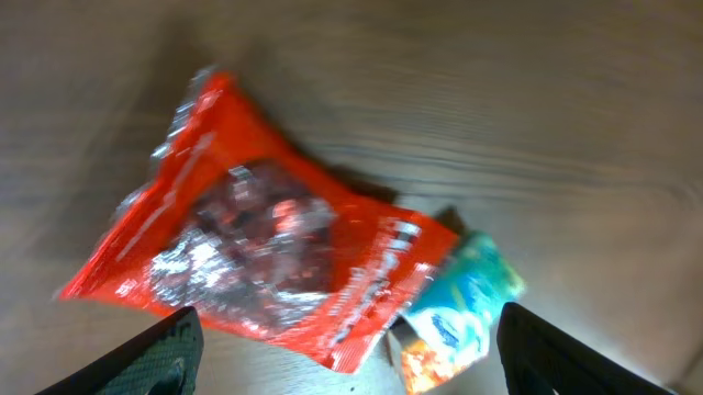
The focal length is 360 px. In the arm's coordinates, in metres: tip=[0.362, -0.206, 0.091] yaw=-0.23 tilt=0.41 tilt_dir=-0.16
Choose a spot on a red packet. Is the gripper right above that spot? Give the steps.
Red packet: pixel (263, 246)
Spot straight below the gripper: (285, 210)
Offset right in the picture ≈ -0.012 m
Offset up in the picture ≈ -0.015 m
Picture right, in the arm's axes = (cos(yaw), sin(yaw)) = (cos(-0.23), sin(-0.23)) = (0.974, -0.228)
Picture up, in the arm's axes = (-sin(yaw), cos(yaw)) = (0.228, 0.974)
Move = offset right · picture right + offset up · picture up = -0.012 · (0.974, -0.228) + (-0.015) · (0.228, 0.974) = (-0.015, -0.012) m
Goal = tip + move = (0.362, -0.206) + (-0.015, -0.012) = (0.347, -0.218) m
Distance to move = √((-0.015)² + (-0.012)²) = 0.019 m
Lined up (within 0.02 m)? 0.019 < 0.02, so yes
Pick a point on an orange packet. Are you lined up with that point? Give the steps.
Orange packet: pixel (357, 247)
Spot straight below the gripper: (285, 210)
Offset right in the picture ≈ 0.035 m
Offset up in the picture ≈ -0.029 m
Picture right, in the arm's axes = (cos(yaw), sin(yaw)) = (cos(-0.23), sin(-0.23)) = (0.974, -0.228)
Picture up, in the arm's axes = (-sin(yaw), cos(yaw)) = (0.228, 0.974)
Move = offset right · picture right + offset up · picture up = 0.035 · (0.974, -0.228) + (-0.029) · (0.228, 0.974) = (0.027, -0.036) m
Goal = tip + move = (0.362, -0.206) + (0.027, -0.036) = (0.389, -0.242) m
Distance to move = √(0.027² + (-0.036)²) = 0.045 m
Lined up (within 0.02 m)? 0.045 ≥ 0.02, so no
